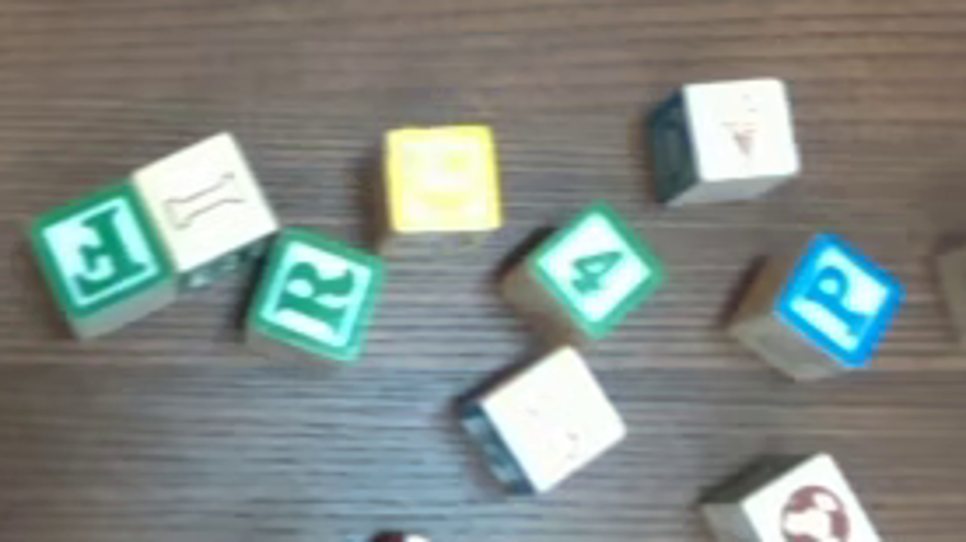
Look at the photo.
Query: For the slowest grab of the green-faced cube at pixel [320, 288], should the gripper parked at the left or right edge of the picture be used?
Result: right
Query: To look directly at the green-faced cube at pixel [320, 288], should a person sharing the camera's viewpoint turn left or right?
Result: left
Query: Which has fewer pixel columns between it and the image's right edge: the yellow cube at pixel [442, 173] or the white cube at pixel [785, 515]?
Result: the white cube
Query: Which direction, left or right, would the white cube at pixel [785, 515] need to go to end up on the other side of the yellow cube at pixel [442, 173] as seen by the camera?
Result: left
